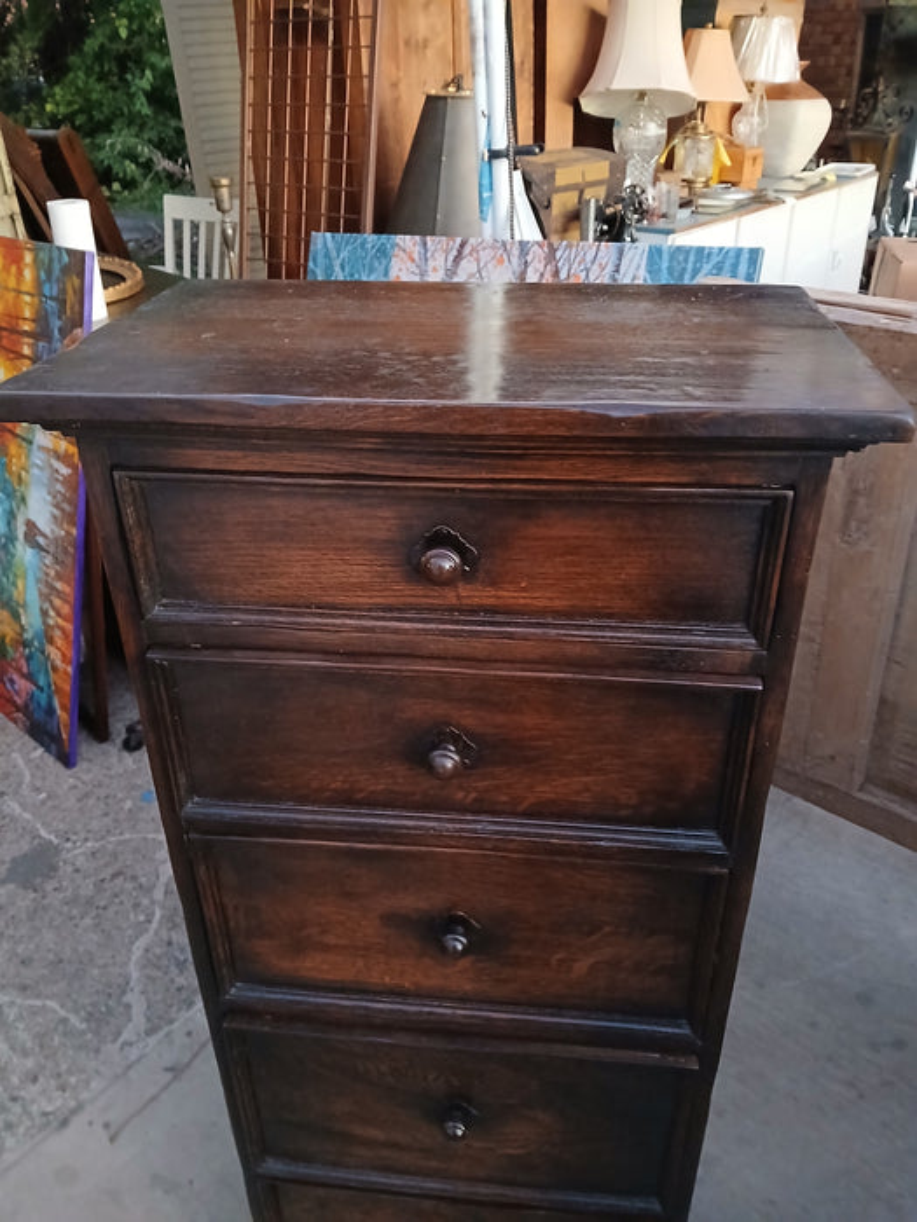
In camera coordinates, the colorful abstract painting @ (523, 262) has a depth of 2.64 m.
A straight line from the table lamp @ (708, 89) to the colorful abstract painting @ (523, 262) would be 2.03 m long.
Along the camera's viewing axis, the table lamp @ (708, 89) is 4.32 m out.
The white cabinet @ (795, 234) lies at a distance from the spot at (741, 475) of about 2.89 m.
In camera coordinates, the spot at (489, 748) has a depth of 2.01 m.
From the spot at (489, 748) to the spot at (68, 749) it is 1.54 m.
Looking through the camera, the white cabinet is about 4.49 m away.
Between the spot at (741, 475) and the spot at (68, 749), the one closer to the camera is the spot at (741, 475).
